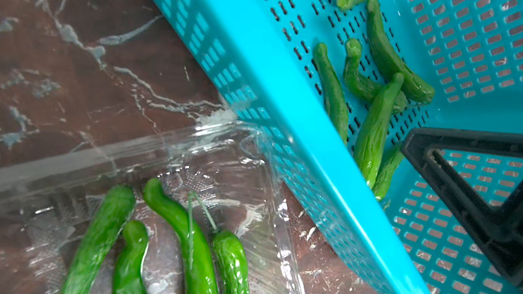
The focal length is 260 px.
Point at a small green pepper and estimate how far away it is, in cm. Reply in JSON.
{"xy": [419, 92], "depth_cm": 23.0}
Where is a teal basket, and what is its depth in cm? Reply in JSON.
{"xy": [483, 0], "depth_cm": 21.7}
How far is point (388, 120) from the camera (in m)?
0.20
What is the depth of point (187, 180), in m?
0.16
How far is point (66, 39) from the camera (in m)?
0.13
